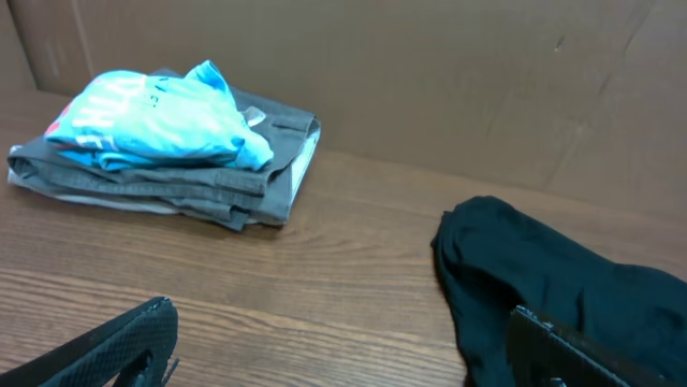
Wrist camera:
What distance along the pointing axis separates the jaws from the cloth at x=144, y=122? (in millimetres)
256

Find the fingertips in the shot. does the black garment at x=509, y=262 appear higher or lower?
higher

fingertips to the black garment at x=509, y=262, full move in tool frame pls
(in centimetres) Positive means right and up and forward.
(17.8, -16.0, 23.6)

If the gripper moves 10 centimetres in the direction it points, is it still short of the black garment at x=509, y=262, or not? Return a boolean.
true

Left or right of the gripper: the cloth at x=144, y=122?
left

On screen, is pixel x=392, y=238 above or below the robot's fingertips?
above

